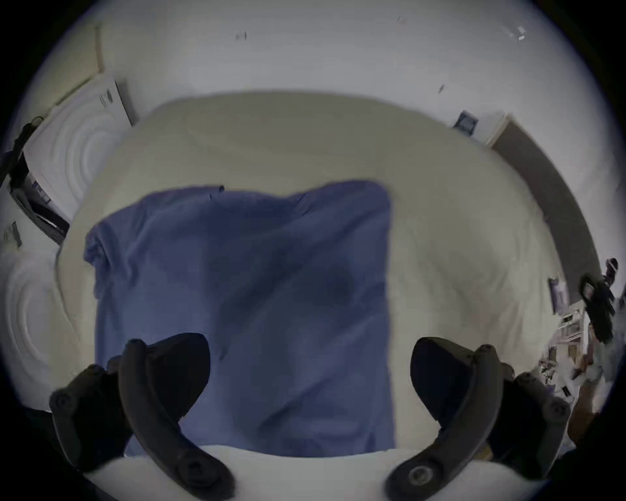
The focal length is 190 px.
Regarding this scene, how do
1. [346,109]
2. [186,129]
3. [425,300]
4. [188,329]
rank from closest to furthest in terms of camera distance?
[188,329]
[425,300]
[186,129]
[346,109]

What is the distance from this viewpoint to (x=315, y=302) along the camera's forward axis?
0.666 ft

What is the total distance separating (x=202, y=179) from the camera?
271 mm

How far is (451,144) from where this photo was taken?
51.2 centimetres

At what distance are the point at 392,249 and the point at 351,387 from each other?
7.54 inches

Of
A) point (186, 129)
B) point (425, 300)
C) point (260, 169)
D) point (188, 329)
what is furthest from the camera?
point (186, 129)

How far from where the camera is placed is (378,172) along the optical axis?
328mm

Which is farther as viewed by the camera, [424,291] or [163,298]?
[424,291]

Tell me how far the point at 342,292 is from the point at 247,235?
13.8cm

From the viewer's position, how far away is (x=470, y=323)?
21.8 cm

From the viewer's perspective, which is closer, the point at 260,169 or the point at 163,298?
the point at 163,298

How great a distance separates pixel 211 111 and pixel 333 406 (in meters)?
0.744

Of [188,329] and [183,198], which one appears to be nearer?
[188,329]

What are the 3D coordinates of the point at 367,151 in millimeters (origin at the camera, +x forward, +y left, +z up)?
(360, -120, 221)

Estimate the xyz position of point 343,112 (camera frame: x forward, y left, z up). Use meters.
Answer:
(0.466, -0.095, 0.434)

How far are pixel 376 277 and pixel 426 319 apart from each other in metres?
0.098

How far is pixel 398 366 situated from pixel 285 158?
0.375 m

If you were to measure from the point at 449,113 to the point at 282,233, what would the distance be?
1217mm

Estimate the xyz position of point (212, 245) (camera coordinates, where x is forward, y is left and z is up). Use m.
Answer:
(0.207, 0.124, 0.007)

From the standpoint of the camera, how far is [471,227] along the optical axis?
308 mm

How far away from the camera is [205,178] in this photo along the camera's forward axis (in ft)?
0.895

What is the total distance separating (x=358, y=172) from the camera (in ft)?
1.046

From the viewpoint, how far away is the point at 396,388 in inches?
6.89
